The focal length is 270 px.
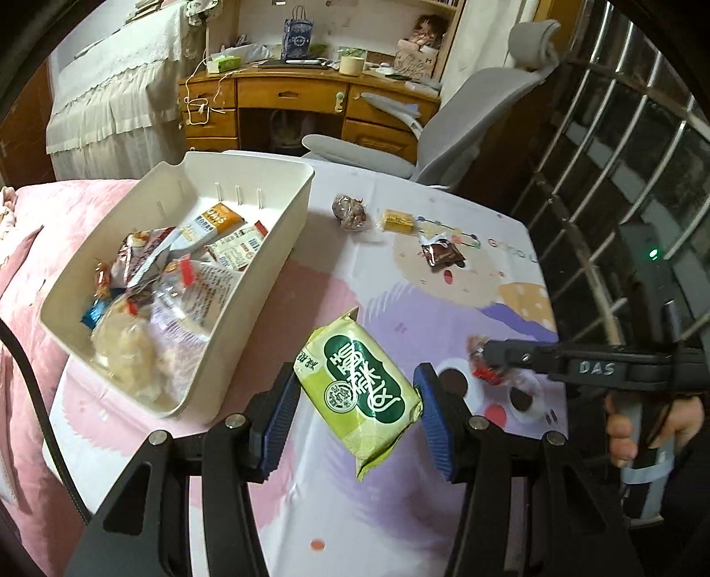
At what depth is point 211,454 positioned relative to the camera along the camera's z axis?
0.198 feet

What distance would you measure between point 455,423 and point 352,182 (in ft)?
1.463

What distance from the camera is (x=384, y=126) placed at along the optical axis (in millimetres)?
933

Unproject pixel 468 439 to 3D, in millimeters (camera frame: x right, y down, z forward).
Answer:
(36, 44, 73)

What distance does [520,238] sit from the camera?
1.476ft

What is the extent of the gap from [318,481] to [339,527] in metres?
0.050

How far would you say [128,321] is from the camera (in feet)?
0.577

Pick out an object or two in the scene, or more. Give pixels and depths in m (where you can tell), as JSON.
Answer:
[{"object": "clear nut pack", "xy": [349, 212]}, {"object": "yellow bar", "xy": [398, 220], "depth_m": 0.378}, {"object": "brown wrapper", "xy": [441, 254], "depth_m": 0.349}, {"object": "tabletop", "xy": [399, 510], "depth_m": 0.193}]

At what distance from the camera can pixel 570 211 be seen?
0.439 m

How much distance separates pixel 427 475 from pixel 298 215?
0.310 meters

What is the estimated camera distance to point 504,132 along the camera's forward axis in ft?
2.006

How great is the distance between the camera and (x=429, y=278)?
0.348 metres

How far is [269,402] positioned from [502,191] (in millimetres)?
948

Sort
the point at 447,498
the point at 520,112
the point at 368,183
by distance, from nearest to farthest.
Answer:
the point at 447,498 < the point at 368,183 < the point at 520,112

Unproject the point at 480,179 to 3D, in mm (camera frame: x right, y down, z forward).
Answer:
(421, -402, 775)

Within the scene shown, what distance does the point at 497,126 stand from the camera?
0.611 metres

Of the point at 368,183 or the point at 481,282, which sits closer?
the point at 481,282

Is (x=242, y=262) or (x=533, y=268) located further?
(x=533, y=268)
